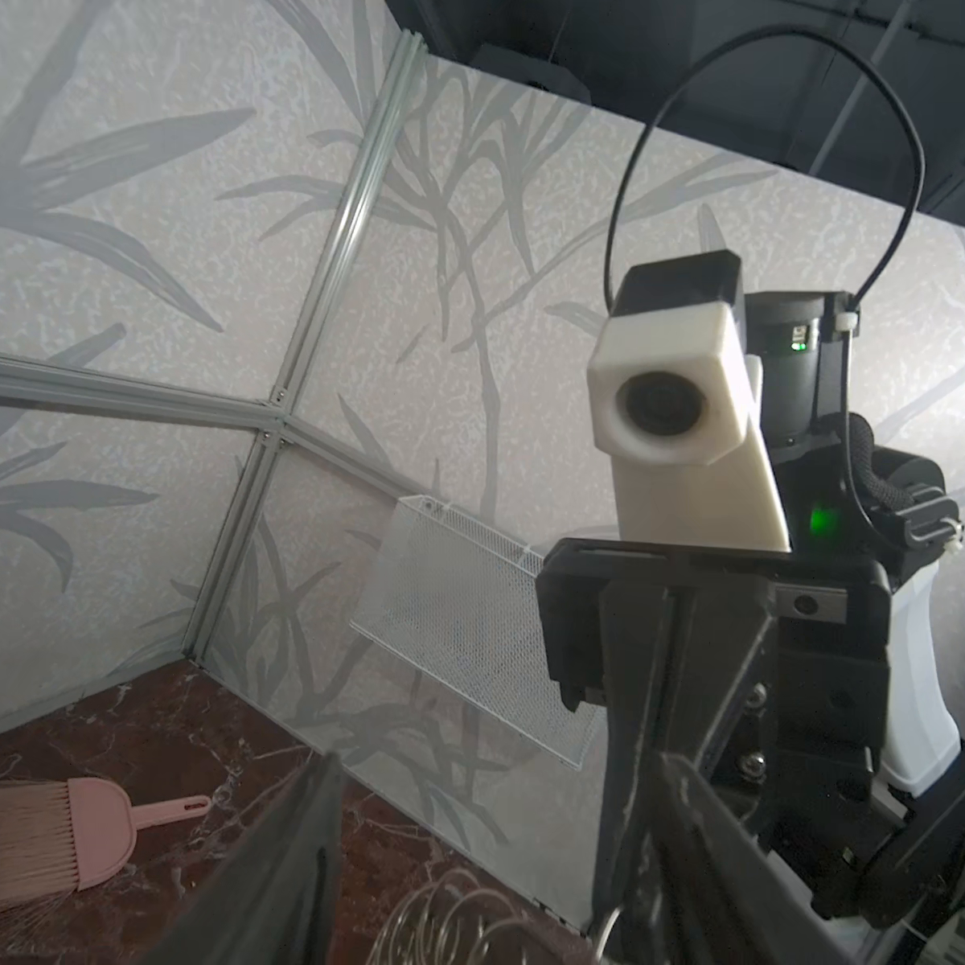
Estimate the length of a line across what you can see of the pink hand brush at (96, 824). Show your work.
Physical size ≈ 10.6 cm
Edge pixels: (93, 778), (101, 882)
Apparent size = √((101 − 93)² + (882 − 778)²) = 104 px
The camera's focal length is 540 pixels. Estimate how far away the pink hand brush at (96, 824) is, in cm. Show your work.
Depth = focal length × physical size / apparent size = 540 × 10.6 / 104 = 55.0 cm
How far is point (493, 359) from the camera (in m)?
0.794
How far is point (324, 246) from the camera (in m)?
0.825
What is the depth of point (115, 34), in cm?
47.8
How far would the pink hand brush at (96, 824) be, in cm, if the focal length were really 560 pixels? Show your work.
Depth = focal length × physical size / apparent size = 560 × 10.6 / 104 = 57.1 cm
